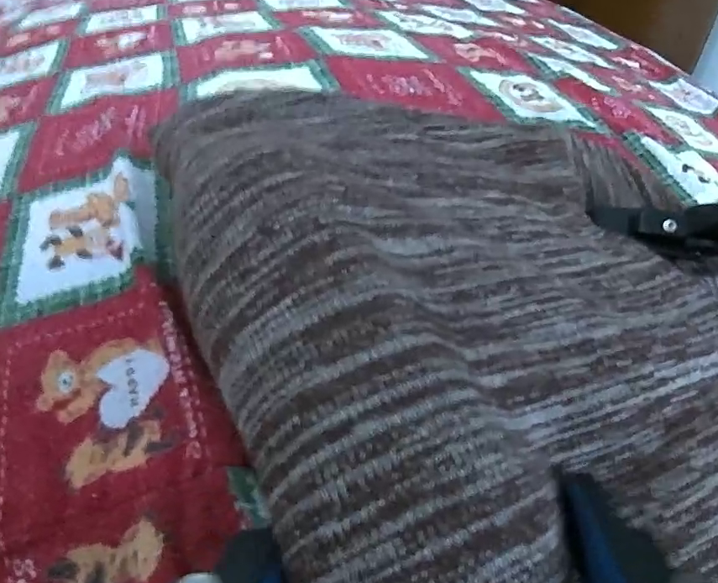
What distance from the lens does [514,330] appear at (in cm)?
12.5

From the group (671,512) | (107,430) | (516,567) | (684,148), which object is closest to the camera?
(516,567)

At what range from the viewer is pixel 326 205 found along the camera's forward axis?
129 millimetres

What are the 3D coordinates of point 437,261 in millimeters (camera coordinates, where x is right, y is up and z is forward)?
(20, 8, 133)

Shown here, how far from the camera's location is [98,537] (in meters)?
0.11

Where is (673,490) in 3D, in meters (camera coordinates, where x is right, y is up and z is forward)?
(0.076, -0.048, 0.101)

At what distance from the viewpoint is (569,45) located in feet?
1.77

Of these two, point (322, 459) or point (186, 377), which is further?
point (186, 377)

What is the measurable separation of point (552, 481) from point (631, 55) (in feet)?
2.22

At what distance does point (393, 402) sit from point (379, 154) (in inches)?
3.87

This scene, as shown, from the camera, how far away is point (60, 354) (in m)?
0.15

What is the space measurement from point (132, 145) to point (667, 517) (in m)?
0.28

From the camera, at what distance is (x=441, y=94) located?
0.31 m

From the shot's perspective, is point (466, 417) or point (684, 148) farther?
point (684, 148)

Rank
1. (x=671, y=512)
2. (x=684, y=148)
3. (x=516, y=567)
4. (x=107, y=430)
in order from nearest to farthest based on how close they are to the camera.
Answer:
(x=516, y=567) < (x=671, y=512) < (x=107, y=430) < (x=684, y=148)

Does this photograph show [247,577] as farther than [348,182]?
No

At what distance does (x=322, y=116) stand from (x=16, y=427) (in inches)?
5.67

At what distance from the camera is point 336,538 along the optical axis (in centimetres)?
8.1

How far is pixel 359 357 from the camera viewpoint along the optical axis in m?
0.10

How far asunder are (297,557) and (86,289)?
0.13 meters

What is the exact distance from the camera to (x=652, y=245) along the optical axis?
16.6cm

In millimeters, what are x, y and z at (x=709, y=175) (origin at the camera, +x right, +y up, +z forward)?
(253, 96, 310)

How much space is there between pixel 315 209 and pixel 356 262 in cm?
2.1
